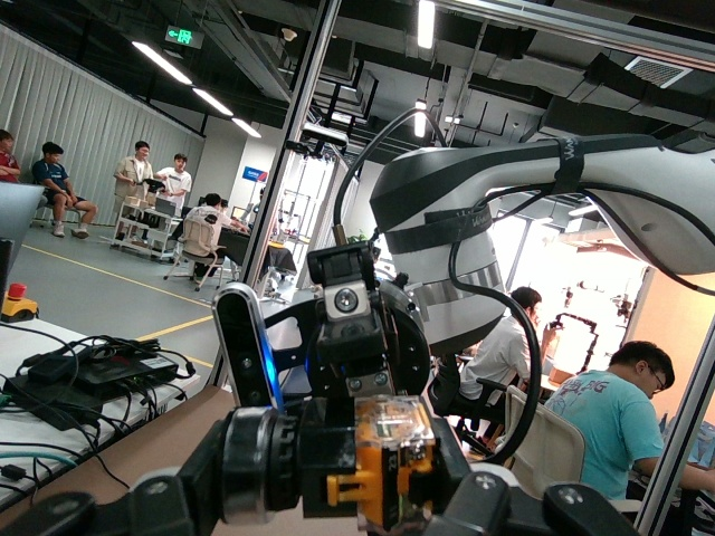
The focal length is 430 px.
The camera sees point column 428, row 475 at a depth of 12.4 cm.
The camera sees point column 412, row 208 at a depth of 37.7 cm.
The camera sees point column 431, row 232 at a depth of 37.5 cm.
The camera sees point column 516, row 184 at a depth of 38.4 cm.
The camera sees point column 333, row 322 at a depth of 16.3 cm.
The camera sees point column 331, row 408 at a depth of 14.4 cm.
